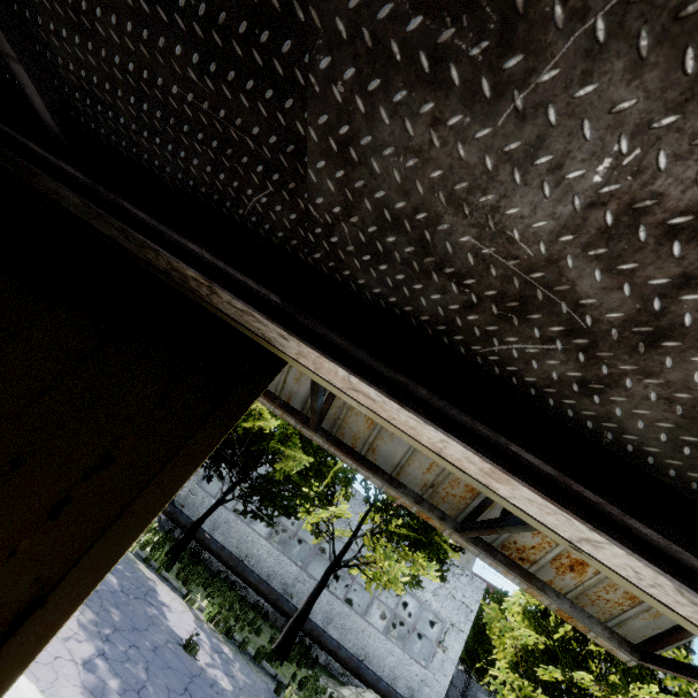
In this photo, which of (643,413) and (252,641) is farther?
(252,641)

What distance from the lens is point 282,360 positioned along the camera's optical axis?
2.02 m

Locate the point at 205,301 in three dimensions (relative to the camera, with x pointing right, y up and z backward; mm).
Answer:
(-817, 267, -2063)

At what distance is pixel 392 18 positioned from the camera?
0.69 metres

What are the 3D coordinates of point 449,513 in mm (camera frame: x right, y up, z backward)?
(831, -1373, -3113)

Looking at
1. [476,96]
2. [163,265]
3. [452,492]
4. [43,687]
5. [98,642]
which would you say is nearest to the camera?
[476,96]

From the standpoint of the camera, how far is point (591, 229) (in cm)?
77

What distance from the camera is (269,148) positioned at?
1103 millimetres

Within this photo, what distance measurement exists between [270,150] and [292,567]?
23.7 meters

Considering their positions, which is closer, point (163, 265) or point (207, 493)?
point (163, 265)

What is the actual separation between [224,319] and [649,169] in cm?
191

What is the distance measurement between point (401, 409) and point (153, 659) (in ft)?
34.3

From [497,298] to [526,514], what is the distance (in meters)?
1.18

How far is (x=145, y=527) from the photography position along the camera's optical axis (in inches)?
62.0

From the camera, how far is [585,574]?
110 inches

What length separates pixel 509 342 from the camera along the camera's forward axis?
1135 millimetres

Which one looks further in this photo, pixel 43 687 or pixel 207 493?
pixel 207 493

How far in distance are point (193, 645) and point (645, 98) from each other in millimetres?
13074

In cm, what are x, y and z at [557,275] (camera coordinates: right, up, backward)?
(49, 18, -89)

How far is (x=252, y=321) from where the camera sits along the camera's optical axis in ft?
6.24

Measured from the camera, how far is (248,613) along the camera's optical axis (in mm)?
17566

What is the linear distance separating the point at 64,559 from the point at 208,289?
4.33 ft

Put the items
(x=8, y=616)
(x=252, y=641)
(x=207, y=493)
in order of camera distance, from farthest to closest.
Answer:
(x=207, y=493)
(x=252, y=641)
(x=8, y=616)
